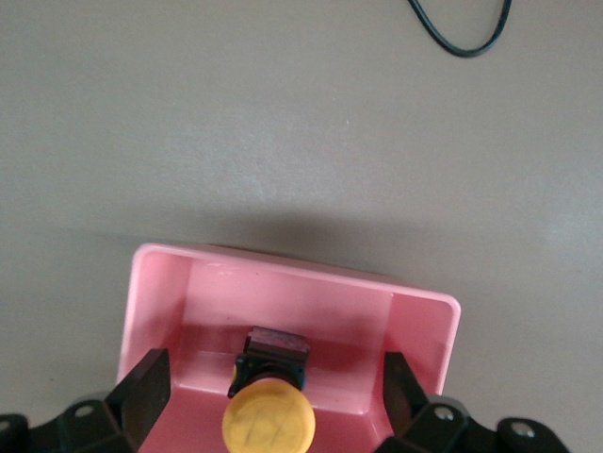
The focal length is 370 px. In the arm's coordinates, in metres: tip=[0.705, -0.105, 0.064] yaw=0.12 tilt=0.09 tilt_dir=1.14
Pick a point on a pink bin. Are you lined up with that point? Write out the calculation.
Pink bin: at (195, 301)
Where the gripper would land: (280, 320)
Gap right in the image ≈ -0.052 m
Gap up in the image ≈ 0.013 m
Image right, in the arm's axes = (cos(yaw), sin(yaw)) = (cos(0.12), sin(0.12)) = (0.993, 0.120)
Image up, in the arm's axes = (-sin(yaw), cos(yaw)) = (-0.120, 0.993)
Move = gap right × image right + gap up × image up = -0.052 × (0.993, 0.120) + 0.013 × (-0.120, 0.993) = (-0.053, 0.007) m
New position = tip + move = (0.705, -0.105) + (-0.053, 0.007) = (0.652, -0.098) m
Length of the move = √((-0.053)² + 0.007²) = 0.053 m
Lined up (within 0.02 m)? 0.053 ≥ 0.02, so no
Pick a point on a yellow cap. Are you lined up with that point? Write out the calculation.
Yellow cap: at (268, 417)
Where the gripper would land: (280, 320)
Gap right in the image ≈ -0.004 m
Gap up in the image ≈ -0.017 m
Image right, in the arm's axes = (cos(yaw), sin(yaw)) = (cos(0.12), sin(0.12)) = (0.993, 0.120)
Image up, in the arm's axes = (-sin(yaw), cos(yaw)) = (-0.120, 0.993)
Move = gap right × image right + gap up × image up = -0.004 × (0.993, 0.120) + (-0.017) × (-0.120, 0.993) = (-0.002, -0.017) m
New position = tip + move = (0.705, -0.105) + (-0.002, -0.017) = (0.703, -0.122) m
Length of the move = √((-0.002)² + (-0.017)²) = 0.017 m
Lined up (within 0.02 m)? 0.017 < 0.02, so yes
